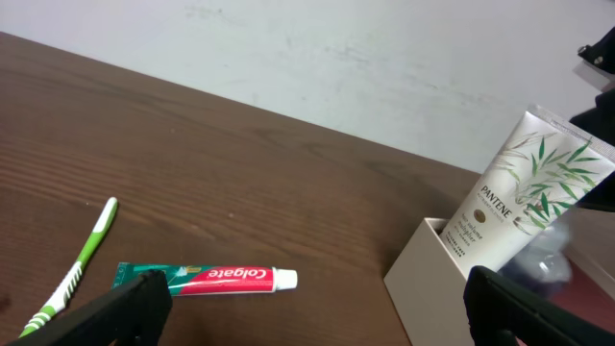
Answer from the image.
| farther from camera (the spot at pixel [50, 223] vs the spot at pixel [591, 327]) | The spot at pixel [50, 223]. |
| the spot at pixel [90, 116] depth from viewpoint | 415 millimetres. |
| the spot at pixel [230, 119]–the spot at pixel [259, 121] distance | 55 millimetres. |
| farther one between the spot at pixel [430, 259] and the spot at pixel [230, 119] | The spot at pixel [230, 119]. |
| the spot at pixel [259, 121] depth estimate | 560 millimetres. |
